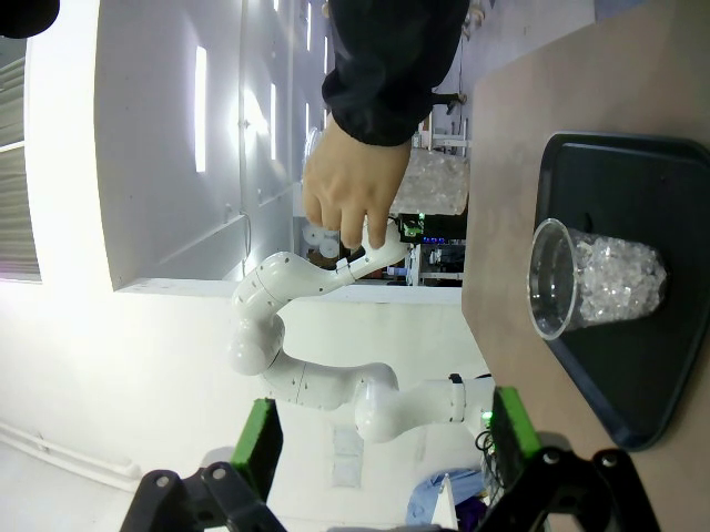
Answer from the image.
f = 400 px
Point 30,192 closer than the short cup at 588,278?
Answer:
Nope
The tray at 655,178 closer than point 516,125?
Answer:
Yep
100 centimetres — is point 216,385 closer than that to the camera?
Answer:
Nope
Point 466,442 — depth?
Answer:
I'd say 224.7 centimetres.
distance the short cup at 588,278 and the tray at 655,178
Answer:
It comes to 13.0 centimetres.
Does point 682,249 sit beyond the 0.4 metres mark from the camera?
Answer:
Nope
